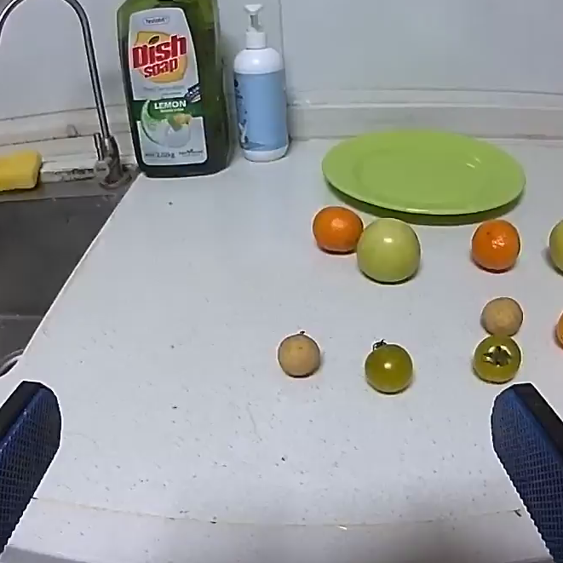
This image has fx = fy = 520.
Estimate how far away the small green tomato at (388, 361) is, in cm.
31.0
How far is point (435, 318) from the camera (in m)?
0.356
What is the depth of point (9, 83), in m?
0.680
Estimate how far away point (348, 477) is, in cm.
25.0
